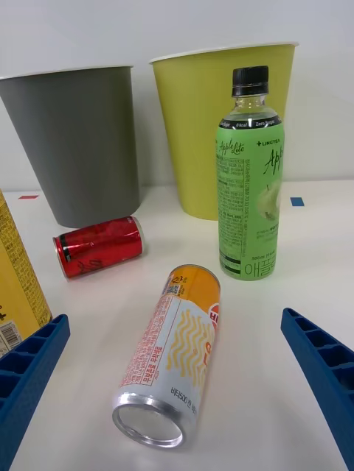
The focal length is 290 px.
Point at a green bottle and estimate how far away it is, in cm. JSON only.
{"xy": [250, 148], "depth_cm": 24.9}
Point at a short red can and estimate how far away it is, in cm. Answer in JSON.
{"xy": [88, 249], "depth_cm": 34.1}
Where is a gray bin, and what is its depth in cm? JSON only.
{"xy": [80, 141], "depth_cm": 40.9}
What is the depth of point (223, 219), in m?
0.302
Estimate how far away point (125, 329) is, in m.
0.276
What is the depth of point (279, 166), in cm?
26.7
